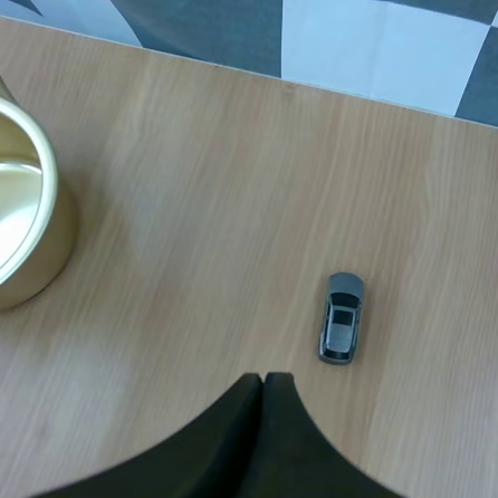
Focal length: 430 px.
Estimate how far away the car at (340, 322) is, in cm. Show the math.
True size: about 6.7 cm
Edges: (335, 363), (347, 272)
Size in the image = sqrt((347 - 335)^2 + (363 - 272)^2) = 92 px
Distance = focal length * true size / size in the image = 430 * 6.7 / 92 = 31.3 cm
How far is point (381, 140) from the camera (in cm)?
36.8
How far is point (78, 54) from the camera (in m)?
0.39
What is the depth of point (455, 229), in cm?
34.7
